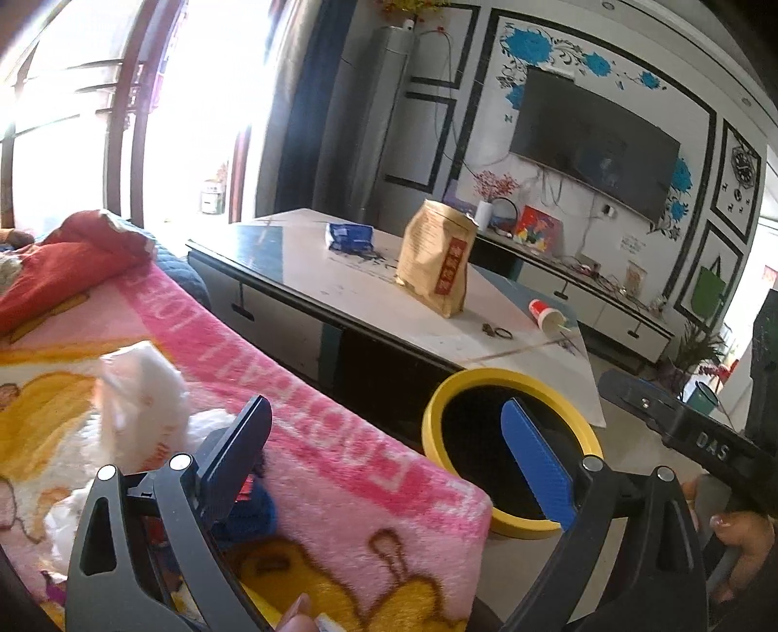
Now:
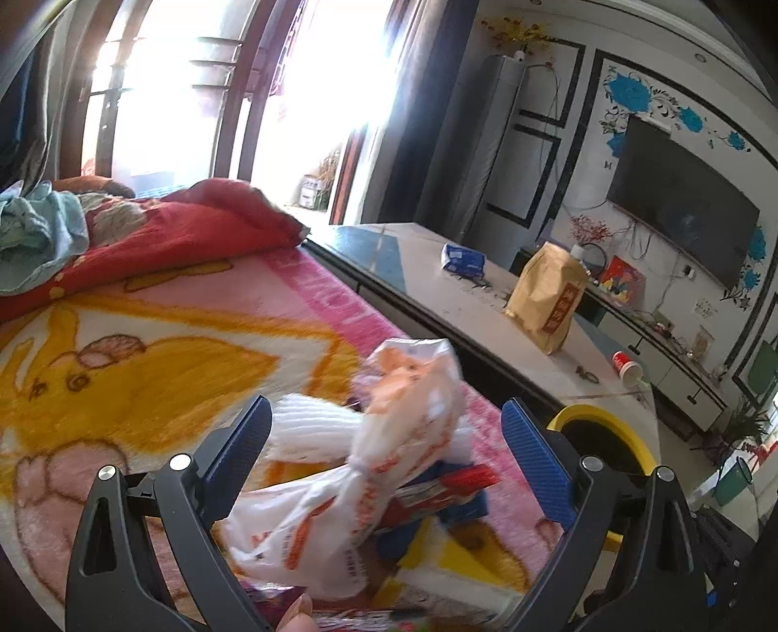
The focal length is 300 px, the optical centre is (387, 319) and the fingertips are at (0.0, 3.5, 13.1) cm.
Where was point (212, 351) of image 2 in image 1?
[61, 383]
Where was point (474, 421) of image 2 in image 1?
[291, 417]
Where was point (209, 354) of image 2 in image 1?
[59, 386]
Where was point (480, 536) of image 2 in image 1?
[285, 555]
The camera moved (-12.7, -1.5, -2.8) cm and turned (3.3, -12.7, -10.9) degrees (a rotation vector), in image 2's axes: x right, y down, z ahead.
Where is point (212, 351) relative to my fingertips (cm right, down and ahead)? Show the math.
Match in image 1: (61, 383)
Lens distortion: too large to triangulate
Estimated depth ≈ 24.5 cm
Right of the camera ≈ -16.4 cm
Down from the camera ≈ 3.0 cm
Offset = (right, down, depth) − fingertips = (-16.4, 3.0, 24.5) − (0.0, 3.5, 13.1) = (-16.4, -0.5, 11.4) cm
Is that point where the fingertips would close? no
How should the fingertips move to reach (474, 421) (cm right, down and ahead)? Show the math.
Match in image 1: (291, 417)
Lens distortion: too large to triangulate
Estimated depth ≈ 26.9 cm
Right of the camera ≈ 8.3 cm
Down from the camera ≈ 9.8 cm
Offset = (right, down, depth) − fingertips = (8.3, 9.8, 26.9) − (0.0, 3.5, 13.1) = (8.3, 6.3, 13.8) cm
Is that point where the fingertips would close? no
